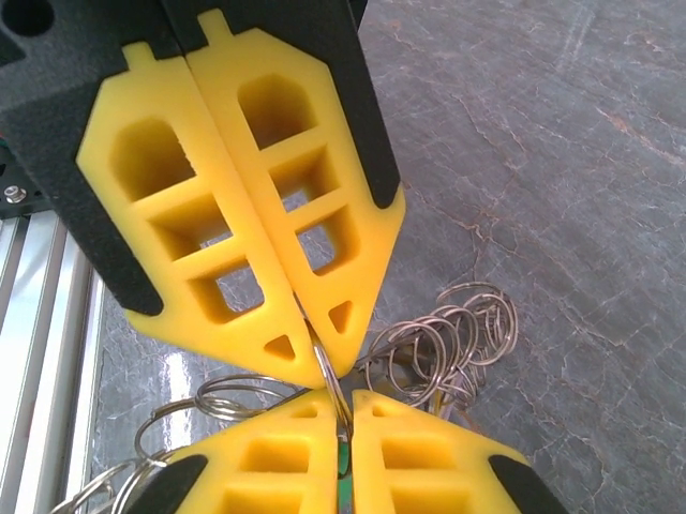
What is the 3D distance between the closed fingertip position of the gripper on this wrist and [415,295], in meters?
0.164

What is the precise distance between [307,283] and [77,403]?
222 mm

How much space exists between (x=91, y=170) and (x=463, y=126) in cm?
31.7

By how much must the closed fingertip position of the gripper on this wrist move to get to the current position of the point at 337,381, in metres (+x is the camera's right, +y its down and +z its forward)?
(-0.002, -0.010, -0.011)

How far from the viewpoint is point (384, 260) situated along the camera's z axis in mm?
82

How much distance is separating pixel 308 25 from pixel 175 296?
4.9cm

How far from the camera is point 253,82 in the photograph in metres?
0.067

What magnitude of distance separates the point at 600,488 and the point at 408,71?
0.344 meters

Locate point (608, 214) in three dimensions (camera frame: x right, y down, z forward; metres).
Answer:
(0.174, -0.026, 0.278)

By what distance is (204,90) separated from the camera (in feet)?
0.210

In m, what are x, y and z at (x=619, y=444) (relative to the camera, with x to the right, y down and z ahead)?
(0.130, 0.092, 0.199)

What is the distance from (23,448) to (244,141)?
24.5cm

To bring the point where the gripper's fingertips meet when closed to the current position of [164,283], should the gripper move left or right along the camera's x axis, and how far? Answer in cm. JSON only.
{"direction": "left", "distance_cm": 3.0}

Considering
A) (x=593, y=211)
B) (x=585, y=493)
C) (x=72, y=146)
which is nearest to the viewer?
(x=72, y=146)

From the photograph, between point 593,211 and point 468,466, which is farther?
point 593,211

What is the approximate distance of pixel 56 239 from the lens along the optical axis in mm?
297

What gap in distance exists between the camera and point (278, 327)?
76mm

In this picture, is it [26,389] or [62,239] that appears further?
[62,239]

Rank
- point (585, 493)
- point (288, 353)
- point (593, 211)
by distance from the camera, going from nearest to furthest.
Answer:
1. point (288, 353)
2. point (585, 493)
3. point (593, 211)

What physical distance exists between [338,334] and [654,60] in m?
0.444

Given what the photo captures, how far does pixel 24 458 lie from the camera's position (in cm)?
21.4

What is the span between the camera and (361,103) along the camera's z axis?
0.072 metres

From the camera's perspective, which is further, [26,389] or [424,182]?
[424,182]

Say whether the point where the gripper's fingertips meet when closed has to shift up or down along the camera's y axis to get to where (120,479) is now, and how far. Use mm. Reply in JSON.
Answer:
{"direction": "down", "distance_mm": 75}

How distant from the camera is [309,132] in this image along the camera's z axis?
7.1 cm

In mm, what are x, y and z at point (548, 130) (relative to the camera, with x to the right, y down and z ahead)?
(159, -98, 328)

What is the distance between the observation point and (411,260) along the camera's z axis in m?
0.266
